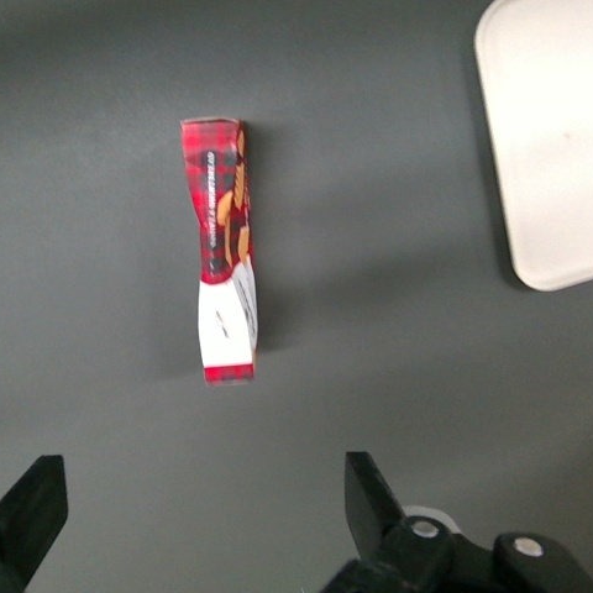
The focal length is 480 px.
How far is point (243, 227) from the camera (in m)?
0.426
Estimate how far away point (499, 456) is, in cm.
52.6
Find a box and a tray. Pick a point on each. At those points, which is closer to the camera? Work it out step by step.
Box: at (224, 247), depth ≈ 36.7 cm
Tray: at (561, 136), depth ≈ 42.4 cm
Comparison: 36.7 < 42.4
Closer: box
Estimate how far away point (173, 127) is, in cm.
43.4
